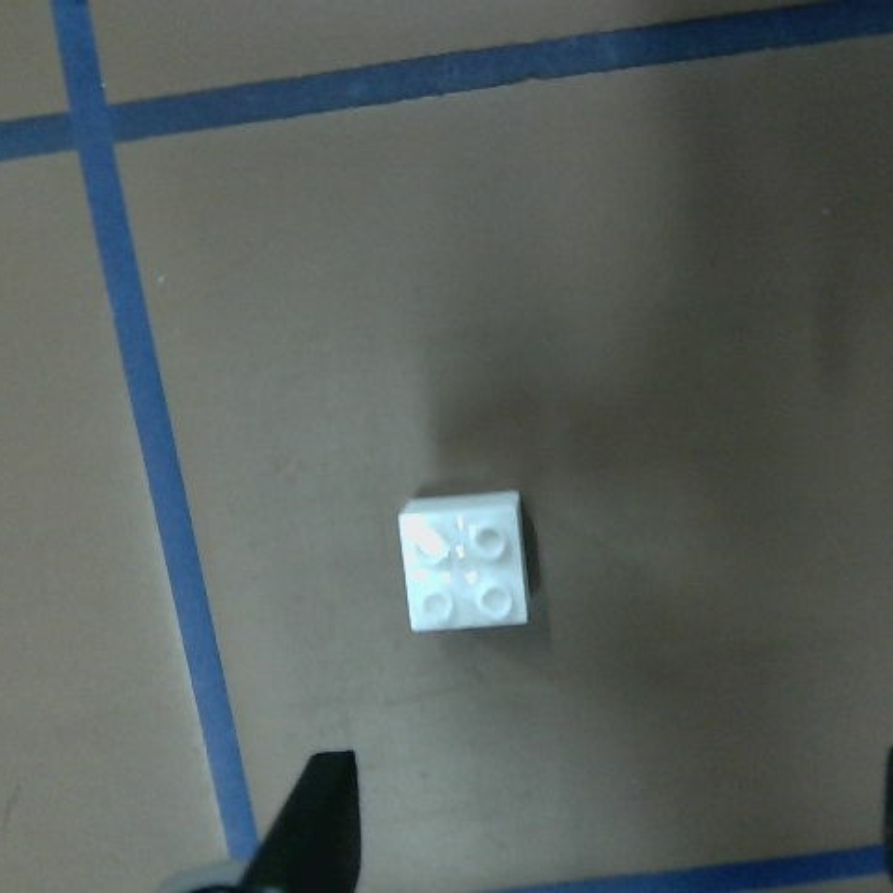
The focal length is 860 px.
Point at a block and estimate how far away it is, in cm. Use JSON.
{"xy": [462, 540], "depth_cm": 22.6}
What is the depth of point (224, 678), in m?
0.241
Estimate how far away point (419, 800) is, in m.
0.243
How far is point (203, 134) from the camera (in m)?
0.218
